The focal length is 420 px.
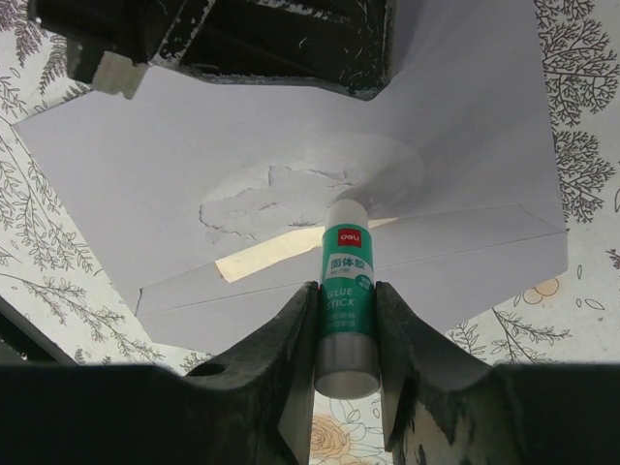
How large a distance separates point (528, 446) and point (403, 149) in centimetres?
14.3

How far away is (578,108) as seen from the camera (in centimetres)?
13.7

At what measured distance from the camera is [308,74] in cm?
12.5

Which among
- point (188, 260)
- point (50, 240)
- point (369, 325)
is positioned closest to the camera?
point (369, 325)

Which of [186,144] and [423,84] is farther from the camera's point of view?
[186,144]

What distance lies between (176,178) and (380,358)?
0.128 metres

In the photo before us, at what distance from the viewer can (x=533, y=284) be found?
171 mm

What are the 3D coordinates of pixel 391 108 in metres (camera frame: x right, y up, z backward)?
(0.031, 0.047, -0.156)

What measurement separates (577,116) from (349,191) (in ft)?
0.292

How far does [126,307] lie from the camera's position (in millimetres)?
247

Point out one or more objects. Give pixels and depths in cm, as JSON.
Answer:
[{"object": "glue stick", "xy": [348, 247], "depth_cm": 14.8}]

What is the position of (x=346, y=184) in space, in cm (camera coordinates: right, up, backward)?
(1.6, 2.0, -17.5)

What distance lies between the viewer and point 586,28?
127 millimetres

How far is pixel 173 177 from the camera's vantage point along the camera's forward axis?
0.651ft

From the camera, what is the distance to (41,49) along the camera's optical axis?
0.188 m

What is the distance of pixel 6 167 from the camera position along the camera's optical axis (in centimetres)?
22.4

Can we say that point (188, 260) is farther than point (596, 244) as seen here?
Yes

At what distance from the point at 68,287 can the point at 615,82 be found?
282 millimetres
